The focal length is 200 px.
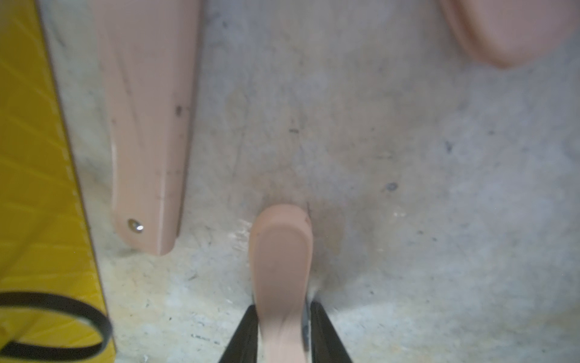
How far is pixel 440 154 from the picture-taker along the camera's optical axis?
6.0 cm

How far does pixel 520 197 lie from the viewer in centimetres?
6.3

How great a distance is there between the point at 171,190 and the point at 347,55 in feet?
0.206

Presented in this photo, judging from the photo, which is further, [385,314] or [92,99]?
[385,314]

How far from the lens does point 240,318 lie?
0.104 m

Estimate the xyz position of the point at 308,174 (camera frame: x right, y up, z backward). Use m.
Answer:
(0.007, 0.005, -0.067)

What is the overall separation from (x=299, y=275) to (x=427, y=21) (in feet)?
0.250

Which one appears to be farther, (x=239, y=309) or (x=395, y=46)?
(x=239, y=309)

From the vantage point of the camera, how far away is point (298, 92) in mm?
57

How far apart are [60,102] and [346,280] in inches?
4.62

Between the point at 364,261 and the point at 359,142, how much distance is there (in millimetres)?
45

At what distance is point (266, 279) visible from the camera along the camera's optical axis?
0.075 metres

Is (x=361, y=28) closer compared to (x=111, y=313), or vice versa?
(x=361, y=28)

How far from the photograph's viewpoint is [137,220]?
7.1 centimetres

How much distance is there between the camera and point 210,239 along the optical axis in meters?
0.083

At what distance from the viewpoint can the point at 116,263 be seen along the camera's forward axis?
0.095 meters

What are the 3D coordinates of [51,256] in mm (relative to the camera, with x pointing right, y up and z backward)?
(-84, -22, -72)
